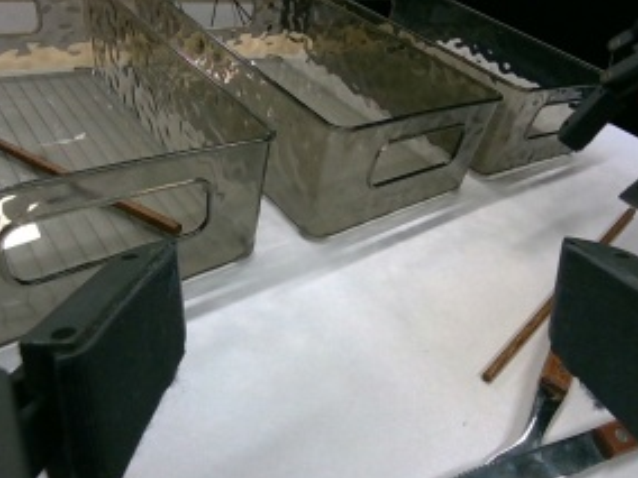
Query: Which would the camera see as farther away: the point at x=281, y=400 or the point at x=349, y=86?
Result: The point at x=349, y=86.
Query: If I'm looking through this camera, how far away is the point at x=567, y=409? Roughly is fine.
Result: Approx. 23 centimeters.
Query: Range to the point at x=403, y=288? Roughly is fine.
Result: Approx. 27 centimeters.
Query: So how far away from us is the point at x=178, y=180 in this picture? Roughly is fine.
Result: Approx. 21 centimeters.
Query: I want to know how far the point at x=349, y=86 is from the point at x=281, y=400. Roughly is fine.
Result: Approx. 33 centimeters.
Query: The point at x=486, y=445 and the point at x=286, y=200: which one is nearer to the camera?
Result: The point at x=486, y=445.
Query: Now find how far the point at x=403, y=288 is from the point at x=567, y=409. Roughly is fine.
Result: Approx. 10 centimeters.
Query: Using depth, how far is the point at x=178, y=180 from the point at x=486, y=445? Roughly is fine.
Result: Approx. 17 centimeters.
